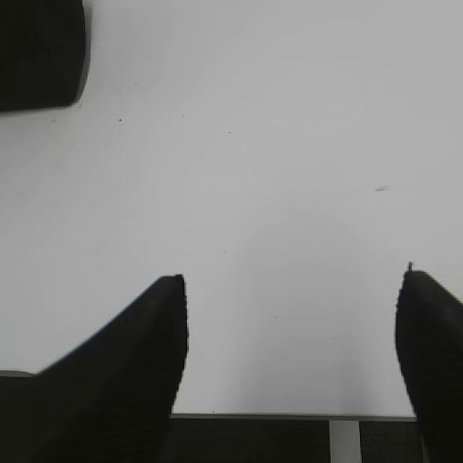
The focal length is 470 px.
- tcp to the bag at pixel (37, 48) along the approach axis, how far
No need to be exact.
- 12 in
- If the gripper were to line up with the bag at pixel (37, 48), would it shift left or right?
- Left
